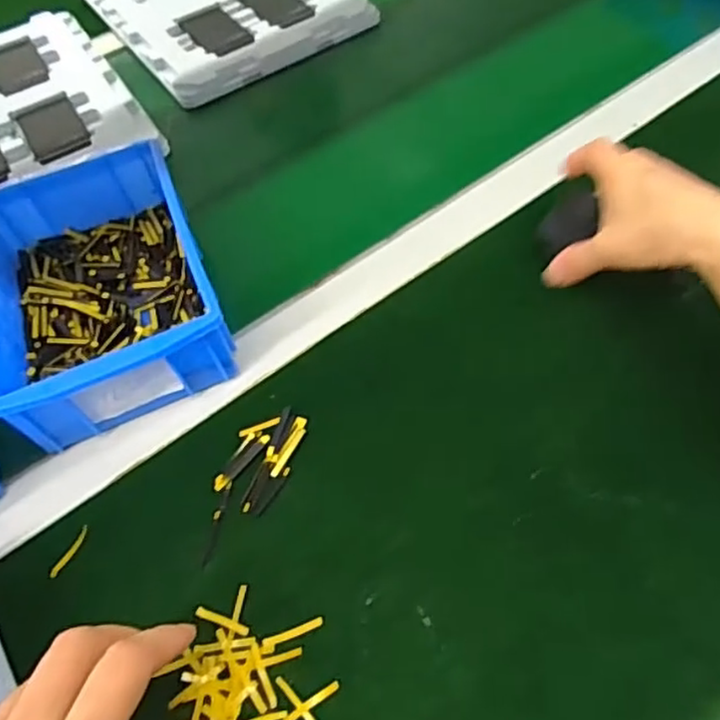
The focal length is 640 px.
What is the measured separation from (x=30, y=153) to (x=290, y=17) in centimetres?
28.4

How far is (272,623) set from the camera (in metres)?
0.33

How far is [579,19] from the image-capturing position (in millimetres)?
679

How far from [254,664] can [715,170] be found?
458 mm

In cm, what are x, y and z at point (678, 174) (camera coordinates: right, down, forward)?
(18.3, -10.7, 35.0)

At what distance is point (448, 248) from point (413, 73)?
31.6 centimetres

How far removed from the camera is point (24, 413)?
0.37 meters

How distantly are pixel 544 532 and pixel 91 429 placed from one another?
10.62 inches

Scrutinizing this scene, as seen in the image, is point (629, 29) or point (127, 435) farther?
point (629, 29)

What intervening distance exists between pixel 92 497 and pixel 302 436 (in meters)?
0.13

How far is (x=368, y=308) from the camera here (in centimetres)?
43.6

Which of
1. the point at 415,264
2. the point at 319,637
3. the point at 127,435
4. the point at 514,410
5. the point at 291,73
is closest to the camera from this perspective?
the point at 319,637

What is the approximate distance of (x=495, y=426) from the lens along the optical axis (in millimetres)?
362

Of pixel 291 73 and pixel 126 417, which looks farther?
pixel 291 73

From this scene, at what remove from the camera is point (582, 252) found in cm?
38.9

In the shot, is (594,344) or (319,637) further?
(594,344)

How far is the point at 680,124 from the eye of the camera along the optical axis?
49.1 centimetres

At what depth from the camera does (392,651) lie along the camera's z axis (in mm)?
311

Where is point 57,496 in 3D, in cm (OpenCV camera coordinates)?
(-17.3, 7.8, 39.1)

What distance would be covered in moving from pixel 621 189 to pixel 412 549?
0.783 feet

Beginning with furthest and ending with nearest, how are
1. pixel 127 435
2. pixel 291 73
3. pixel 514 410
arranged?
pixel 291 73, pixel 127 435, pixel 514 410

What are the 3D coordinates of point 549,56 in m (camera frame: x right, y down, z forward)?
(0.210, -0.334, 0.678)

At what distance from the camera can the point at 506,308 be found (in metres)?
0.41
